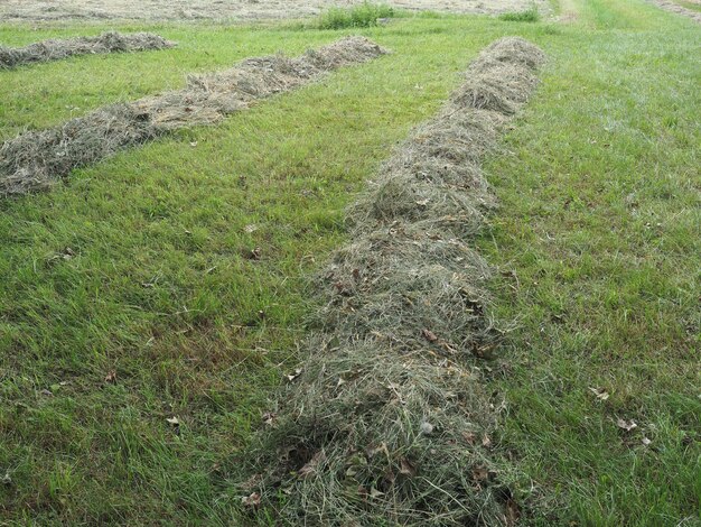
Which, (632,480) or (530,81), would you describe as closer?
(632,480)

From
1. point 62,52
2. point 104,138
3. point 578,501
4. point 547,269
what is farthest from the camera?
point 62,52

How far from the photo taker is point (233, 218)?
5453 millimetres

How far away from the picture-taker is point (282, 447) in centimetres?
288

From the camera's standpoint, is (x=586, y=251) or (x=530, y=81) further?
(x=530, y=81)

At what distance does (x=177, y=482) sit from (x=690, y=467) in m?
2.59

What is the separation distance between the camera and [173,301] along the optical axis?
4238mm

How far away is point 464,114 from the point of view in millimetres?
7941

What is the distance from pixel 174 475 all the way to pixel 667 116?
8444 mm

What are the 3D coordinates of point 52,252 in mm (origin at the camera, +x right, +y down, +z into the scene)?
(-2631, -94, 4797)

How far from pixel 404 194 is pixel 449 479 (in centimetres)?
328

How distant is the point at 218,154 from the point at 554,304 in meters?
4.73

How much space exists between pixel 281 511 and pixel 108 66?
1209 cm

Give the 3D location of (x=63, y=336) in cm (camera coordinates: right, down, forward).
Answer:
(-204, 52, 386)

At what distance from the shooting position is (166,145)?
7.31 meters

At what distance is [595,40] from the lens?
50.5 ft

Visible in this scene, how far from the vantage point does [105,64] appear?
12266 millimetres

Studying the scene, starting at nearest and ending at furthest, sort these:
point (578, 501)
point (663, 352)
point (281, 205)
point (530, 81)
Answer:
point (578, 501) → point (663, 352) → point (281, 205) → point (530, 81)

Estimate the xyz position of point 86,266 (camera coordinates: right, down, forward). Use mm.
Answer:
(-2249, 24, 4641)

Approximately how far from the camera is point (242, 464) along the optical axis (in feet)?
9.50

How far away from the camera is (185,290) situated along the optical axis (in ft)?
14.4

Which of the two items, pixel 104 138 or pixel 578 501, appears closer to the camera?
pixel 578 501

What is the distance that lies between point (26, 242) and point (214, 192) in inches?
73.9
